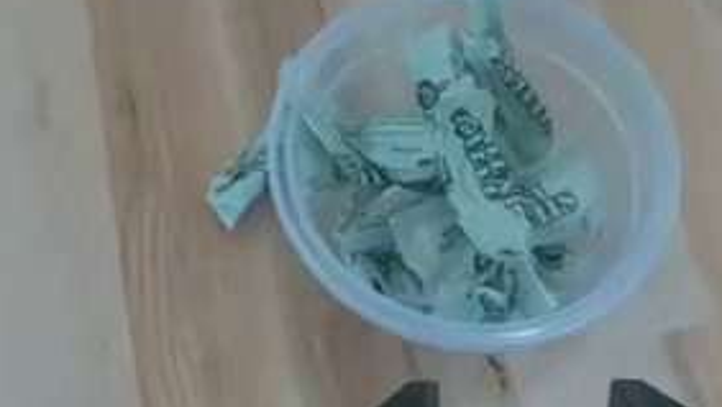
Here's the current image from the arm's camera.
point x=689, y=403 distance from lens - 9.3 in
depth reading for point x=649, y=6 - 11.8 in
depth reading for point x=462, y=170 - 8.0 in
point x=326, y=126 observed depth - 8.7 in
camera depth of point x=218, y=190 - 10.1 in
